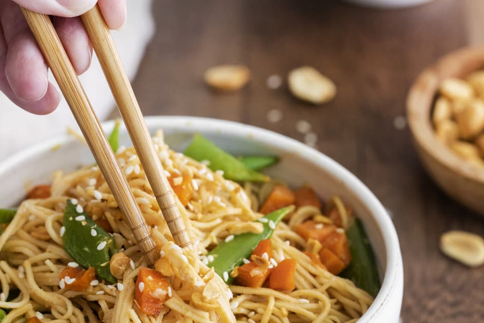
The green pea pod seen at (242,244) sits 44cm from the camera.
